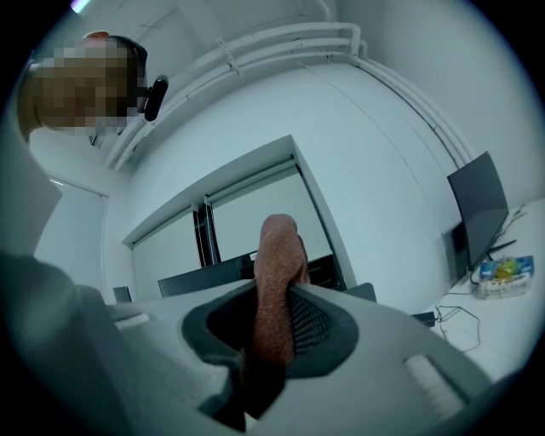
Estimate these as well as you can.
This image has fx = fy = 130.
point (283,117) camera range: 0.707 m
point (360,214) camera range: 0.481 m
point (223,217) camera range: 0.887 m
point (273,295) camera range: 0.094 m
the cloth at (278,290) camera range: 0.095 m
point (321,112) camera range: 0.653 m
